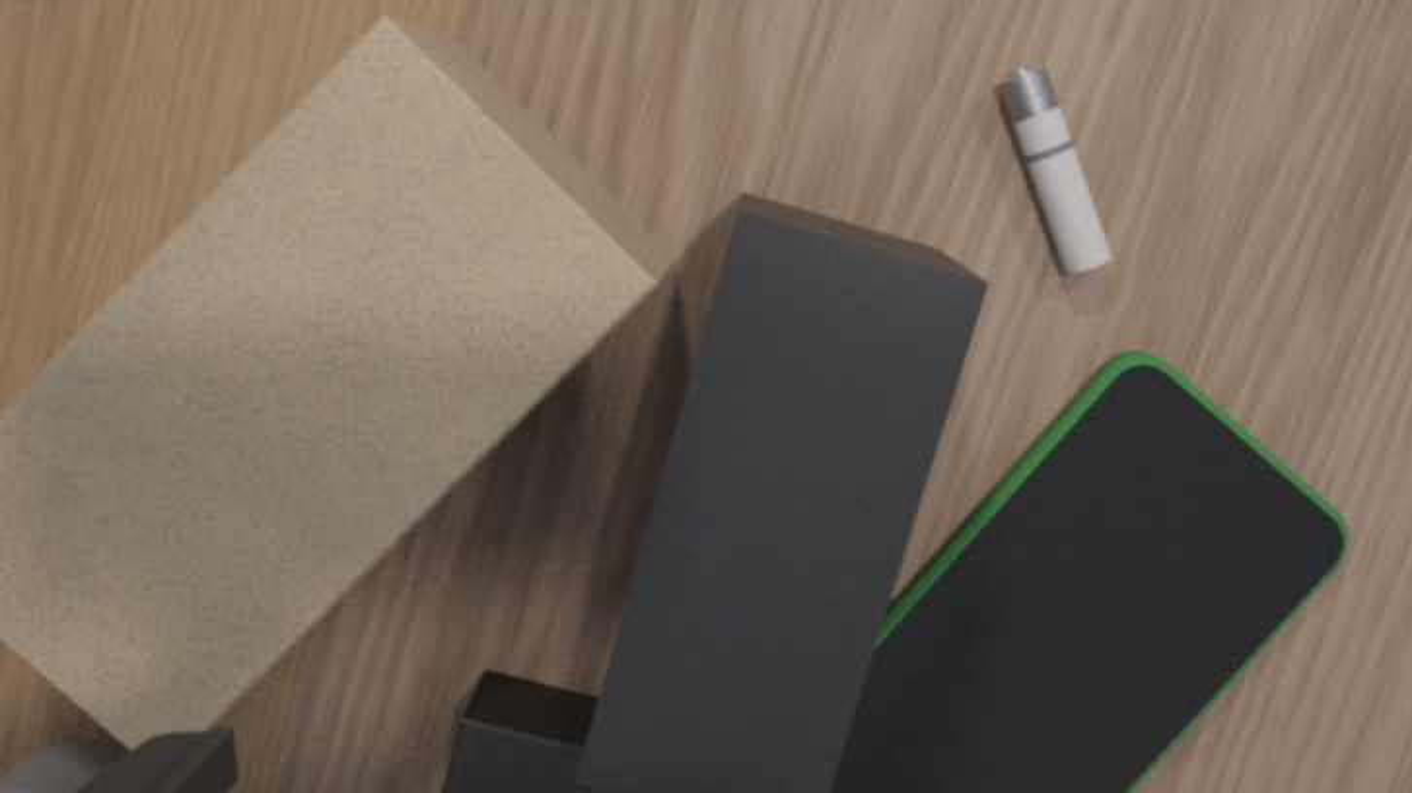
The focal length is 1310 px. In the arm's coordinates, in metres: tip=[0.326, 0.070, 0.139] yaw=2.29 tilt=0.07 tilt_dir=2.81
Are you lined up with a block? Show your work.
Block: at (782, 508)
Going straight down, the gripper lands at: (815, 432)
Gap right in the picture ≈ -0.007 m
Gap up in the picture ≈ -0.014 m
Picture right, in the arm's axes = (cos(yaw), sin(yaw)) = (cos(2.29), sin(2.29)) = (-0.659, 0.752)
Picture up, in the arm's axes = (-sin(yaw), cos(yaw)) = (-0.752, -0.659)
Move = gap right × picture right + gap up × picture up = -0.007 × (-0.659, 0.752) + (-0.014) × (-0.752, -0.659) = (0.015, 0.004) m
Target = tip + move = (0.326, 0.070) + (0.015, 0.004) = (0.341, 0.074) m
Length of the move = √(0.015² + 0.004²) = 0.016 m
Lined up (within 0.02 m)? 0.016 < 0.02, so yes
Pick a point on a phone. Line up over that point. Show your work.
Phone: at (1092, 599)
Going straight down, the gripper lands at: (815, 432)
Gap right in the picture ≈ 0.062 m
Gap up in the picture ≈ -0.055 m
Picture right, in the arm's axes = (cos(yaw), sin(yaw)) = (cos(2.29), sin(2.29)) = (-0.659, 0.752)
Picture up, in the arm's axes = (-sin(yaw), cos(yaw)) = (-0.752, -0.659)
Move = gap right × picture right + gap up × picture up = 0.062 × (-0.659, 0.752) + (-0.055) × (-0.752, -0.659) = (0.001, 0.083) m
Target = tip + move = (0.326, 0.070) + (0.001, 0.083) = (0.327, 0.153) m
Length of the move = √(0.001² + 0.083²) = 0.083 m
Lined up before the move (within 0.02 m)? 0.083 ≥ 0.02, so no
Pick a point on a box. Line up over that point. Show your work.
Box: at (300, 381)
Going straight down, the gripper lands at: (815, 432)
Gap right in the picture ≈ -0.093 m
Gap up in the picture ≈ 0.009 m
Picture right, in the arm's axes = (cos(yaw), sin(yaw)) = (cos(2.29), sin(2.29)) = (-0.659, 0.752)
Picture up, in the arm's axes = (-sin(yaw), cos(yaw)) = (-0.752, -0.659)
Move = gap right × picture right + gap up × picture up = -0.093 × (-0.659, 0.752) + 0.009 × (-0.752, -0.659) = (0.055, -0.076) m
Target = tip + move = (0.326, 0.070) + (0.055, -0.076) = (0.381, -0.006) m
Length of the move = √(0.055² + (-0.076)²) = 0.094 m
Lined up before the move (within 0.02 m)? 0.094 ≥ 0.02, so no
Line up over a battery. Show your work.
Battery: at (1055, 170)
Going straight down, the gripper lands at: (815, 432)
Gap right in the picture ≈ 0.054 m
Gap up in the picture ≈ 0.042 m
Picture right, in the arm's axes = (cos(yaw), sin(yaw)) = (cos(2.29), sin(2.29)) = (-0.659, 0.752)
Picture up, in the arm's axes = (-sin(yaw), cos(yaw)) = (-0.752, -0.659)
Move = gap right × picture right + gap up × picture up = 0.054 × (-0.659, 0.752) + 0.042 × (-0.752, -0.659) = (-0.067, 0.013) m
Target = tip + move = (0.326, 0.070) + (-0.067, 0.013) = (0.259, 0.083) m
Length of the move = √((-0.067)² + 0.013²) = 0.068 m
Lined up before the move (within 0.02 m)? 0.068 ≥ 0.02, so no
